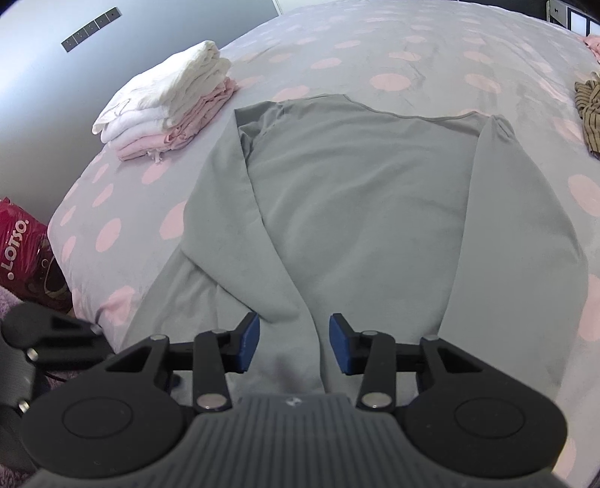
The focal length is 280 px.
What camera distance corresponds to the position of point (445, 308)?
0.202 m

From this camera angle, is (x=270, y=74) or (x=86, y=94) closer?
(x=270, y=74)

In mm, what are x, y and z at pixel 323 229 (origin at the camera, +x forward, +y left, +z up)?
(280, -28, 25)

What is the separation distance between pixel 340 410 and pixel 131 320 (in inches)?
13.24

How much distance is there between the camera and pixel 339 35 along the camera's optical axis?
632mm

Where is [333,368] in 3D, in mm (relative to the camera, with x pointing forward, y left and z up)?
(205, -30, -89)

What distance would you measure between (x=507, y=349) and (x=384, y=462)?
20.1 centimetres

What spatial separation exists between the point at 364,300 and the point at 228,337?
15.4cm

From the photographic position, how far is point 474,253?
0.705 feet

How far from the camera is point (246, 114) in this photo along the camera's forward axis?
43.2 centimetres

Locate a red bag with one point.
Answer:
(23, 255)

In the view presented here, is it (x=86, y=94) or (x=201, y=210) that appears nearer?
(x=201, y=210)

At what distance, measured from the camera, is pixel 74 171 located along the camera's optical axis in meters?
1.259

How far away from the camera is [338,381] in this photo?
0.194 meters

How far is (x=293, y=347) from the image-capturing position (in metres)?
0.225

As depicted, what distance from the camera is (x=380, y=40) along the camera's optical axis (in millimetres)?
540

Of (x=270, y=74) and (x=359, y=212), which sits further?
(x=270, y=74)

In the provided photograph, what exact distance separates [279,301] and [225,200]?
16.5cm

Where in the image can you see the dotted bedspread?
[394, 49]
